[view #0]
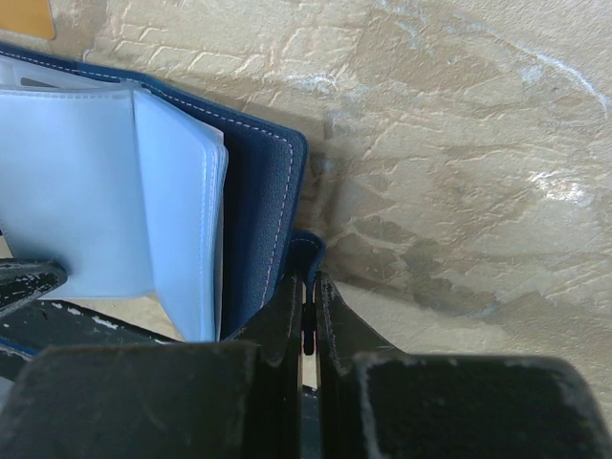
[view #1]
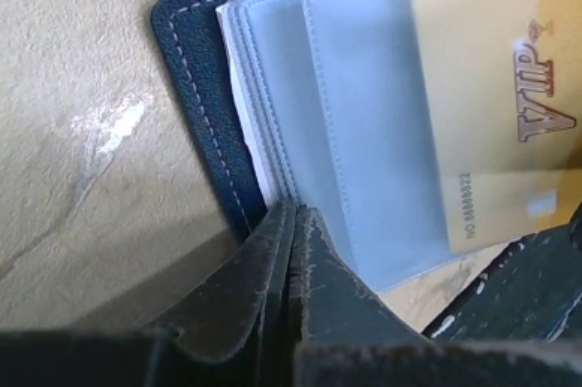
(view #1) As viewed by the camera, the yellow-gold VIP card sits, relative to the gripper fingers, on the right.
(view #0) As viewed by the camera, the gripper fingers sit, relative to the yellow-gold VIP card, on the right.
